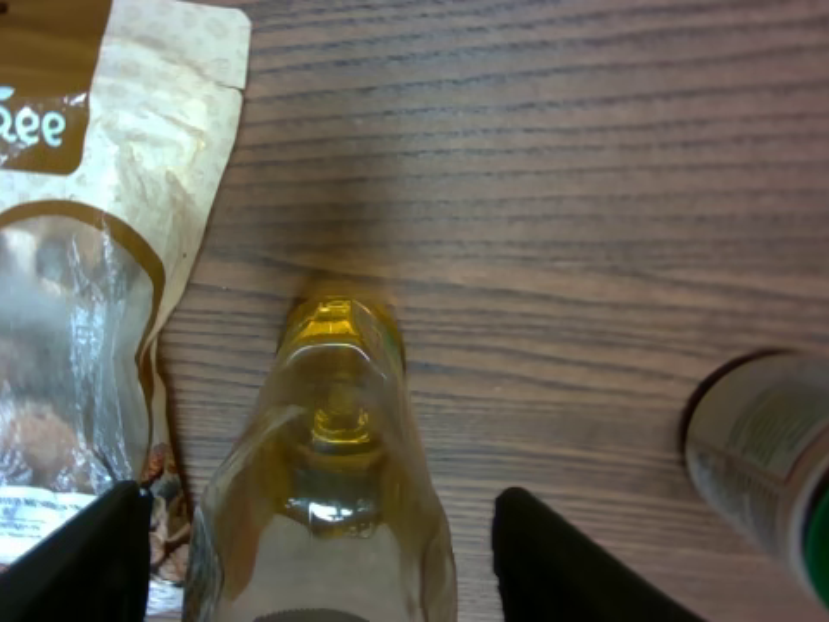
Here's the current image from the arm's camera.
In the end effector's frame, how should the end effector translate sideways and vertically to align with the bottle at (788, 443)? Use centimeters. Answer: right: 13.1 centimetres; down: 3.2 centimetres
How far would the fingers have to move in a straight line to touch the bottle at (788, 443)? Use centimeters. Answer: approx. 14.8 centimetres
